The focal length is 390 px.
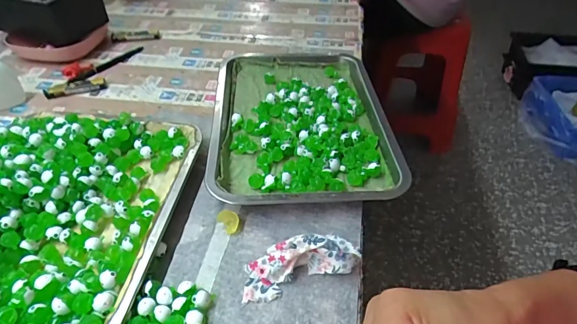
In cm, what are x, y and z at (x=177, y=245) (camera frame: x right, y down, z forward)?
(-10.5, 7.9, 37.1)

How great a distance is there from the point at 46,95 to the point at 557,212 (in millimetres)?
1326

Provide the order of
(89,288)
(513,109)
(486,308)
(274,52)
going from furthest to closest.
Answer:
(513,109), (274,52), (89,288), (486,308)

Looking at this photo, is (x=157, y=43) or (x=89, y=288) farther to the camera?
(x=157, y=43)

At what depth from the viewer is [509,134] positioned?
1.36 meters

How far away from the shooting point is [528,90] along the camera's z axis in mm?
1403

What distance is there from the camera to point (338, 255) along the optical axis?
33.2cm

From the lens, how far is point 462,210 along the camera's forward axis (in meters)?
1.21

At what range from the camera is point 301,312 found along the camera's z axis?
324 mm

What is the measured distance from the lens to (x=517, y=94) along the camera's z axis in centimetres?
142.7

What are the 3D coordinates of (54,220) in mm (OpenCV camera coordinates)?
(-221, 55, 373)

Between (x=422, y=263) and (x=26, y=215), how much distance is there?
0.98m

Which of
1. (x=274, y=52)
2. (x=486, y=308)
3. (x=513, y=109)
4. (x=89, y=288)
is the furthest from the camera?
(x=513, y=109)

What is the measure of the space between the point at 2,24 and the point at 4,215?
41.2 centimetres

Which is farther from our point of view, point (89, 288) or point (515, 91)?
point (515, 91)

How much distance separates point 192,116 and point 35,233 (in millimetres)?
222

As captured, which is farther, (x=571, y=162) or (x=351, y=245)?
(x=571, y=162)

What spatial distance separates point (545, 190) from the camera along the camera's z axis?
4.041 feet

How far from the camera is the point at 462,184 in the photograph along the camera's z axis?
125.6 cm

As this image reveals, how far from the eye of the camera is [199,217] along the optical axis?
0.40 meters

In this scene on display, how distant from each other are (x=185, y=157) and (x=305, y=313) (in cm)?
21.4

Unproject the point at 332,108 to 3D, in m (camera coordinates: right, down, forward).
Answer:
(0.056, -0.068, 0.499)

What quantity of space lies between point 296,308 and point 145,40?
20.40 inches
